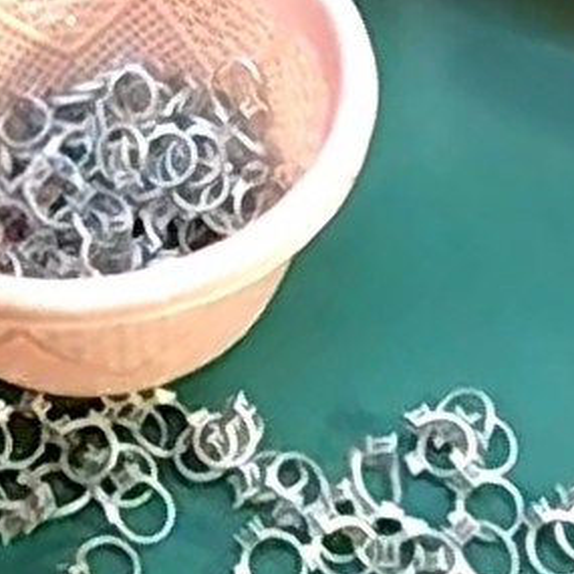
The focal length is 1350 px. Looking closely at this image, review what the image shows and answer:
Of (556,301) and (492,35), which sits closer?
(556,301)

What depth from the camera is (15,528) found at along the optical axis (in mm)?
362

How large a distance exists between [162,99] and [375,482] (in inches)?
5.09

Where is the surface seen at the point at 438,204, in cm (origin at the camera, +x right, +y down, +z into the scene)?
(4.7, -2.6, 42.7)

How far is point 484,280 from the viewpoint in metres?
0.413

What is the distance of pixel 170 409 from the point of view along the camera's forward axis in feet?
1.257

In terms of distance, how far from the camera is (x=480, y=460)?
374 mm

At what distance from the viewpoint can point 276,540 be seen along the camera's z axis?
1.187 ft

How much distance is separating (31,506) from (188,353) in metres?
0.058

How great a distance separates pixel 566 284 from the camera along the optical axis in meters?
0.414

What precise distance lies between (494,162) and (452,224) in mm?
30

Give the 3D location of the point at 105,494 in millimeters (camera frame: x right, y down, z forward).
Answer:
(-49, 56, 367)

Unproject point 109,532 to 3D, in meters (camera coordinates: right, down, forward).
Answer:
(-0.047, 0.065, 0.362)

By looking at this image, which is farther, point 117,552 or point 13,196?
point 13,196

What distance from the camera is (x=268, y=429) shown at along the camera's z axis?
38.0 cm

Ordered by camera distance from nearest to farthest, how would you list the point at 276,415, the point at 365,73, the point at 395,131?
the point at 365,73
the point at 276,415
the point at 395,131

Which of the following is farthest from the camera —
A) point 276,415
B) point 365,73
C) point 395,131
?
point 395,131

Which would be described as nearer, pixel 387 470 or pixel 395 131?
pixel 387 470

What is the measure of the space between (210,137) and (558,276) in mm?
114

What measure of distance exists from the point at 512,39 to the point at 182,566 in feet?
0.730

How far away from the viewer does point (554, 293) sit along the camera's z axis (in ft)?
1.352

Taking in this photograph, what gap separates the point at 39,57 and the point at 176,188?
0.070 m

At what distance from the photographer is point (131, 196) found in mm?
394
